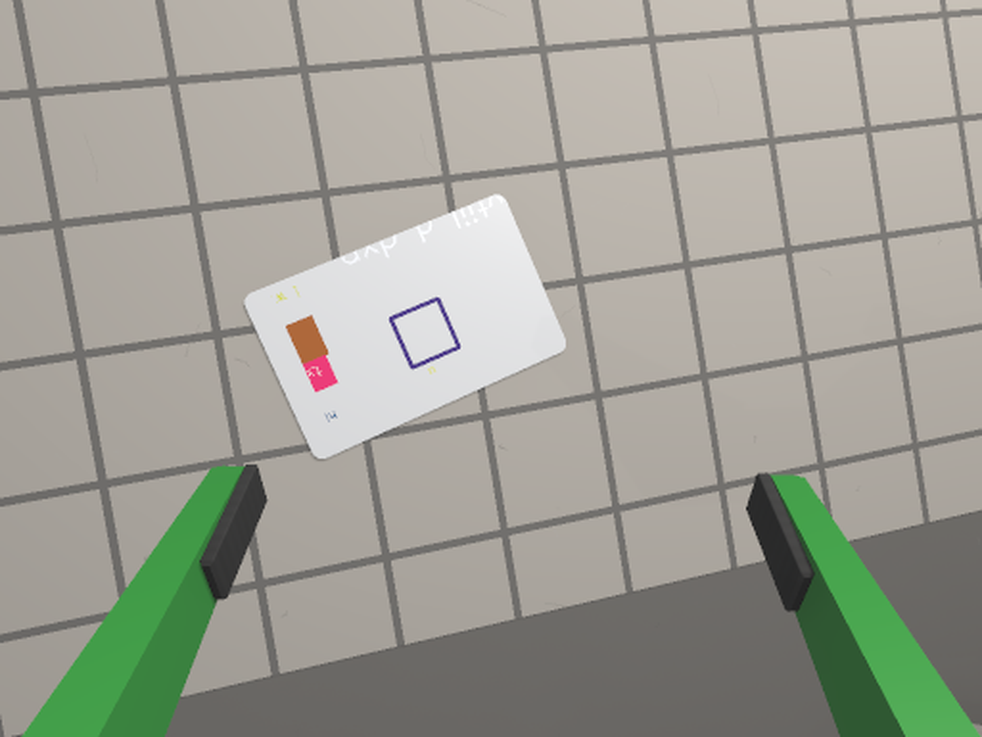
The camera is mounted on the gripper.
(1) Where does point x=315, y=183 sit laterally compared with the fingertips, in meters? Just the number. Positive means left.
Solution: +0.058
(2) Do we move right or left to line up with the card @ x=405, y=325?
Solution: left
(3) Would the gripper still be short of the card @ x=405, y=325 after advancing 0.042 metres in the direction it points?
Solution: yes
